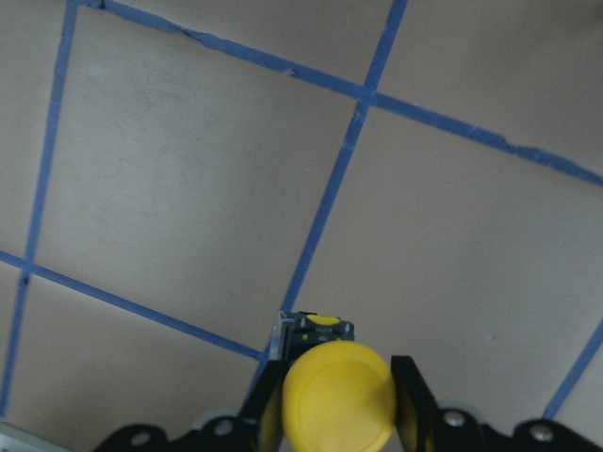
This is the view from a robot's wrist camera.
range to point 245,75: 0.332 m
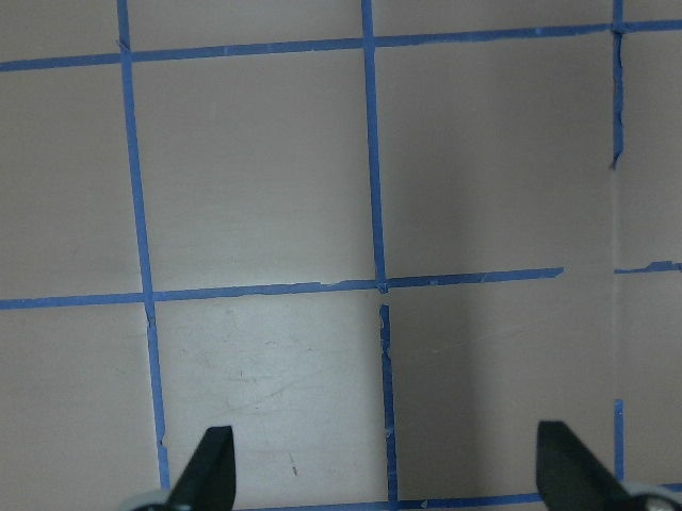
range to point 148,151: 0.495 m
